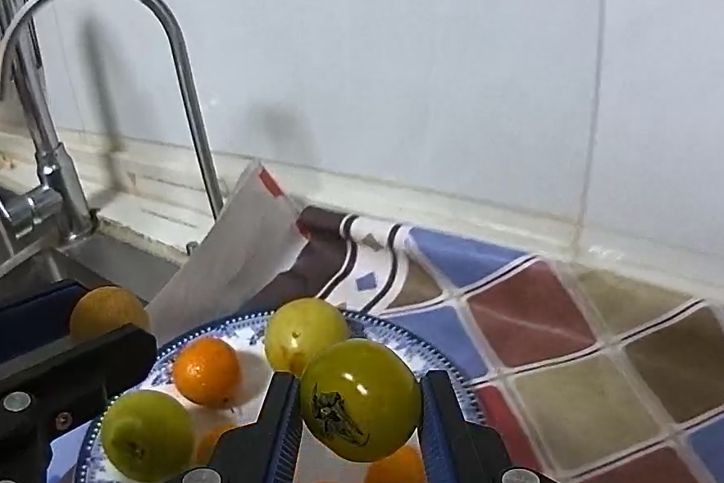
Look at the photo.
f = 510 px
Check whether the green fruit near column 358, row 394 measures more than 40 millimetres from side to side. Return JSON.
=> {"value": false}
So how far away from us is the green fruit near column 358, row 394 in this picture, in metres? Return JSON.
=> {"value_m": 0.105}
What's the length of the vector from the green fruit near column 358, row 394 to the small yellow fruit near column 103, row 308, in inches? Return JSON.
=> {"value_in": 3.5}
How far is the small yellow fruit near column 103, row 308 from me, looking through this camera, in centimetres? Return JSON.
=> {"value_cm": 14.3}
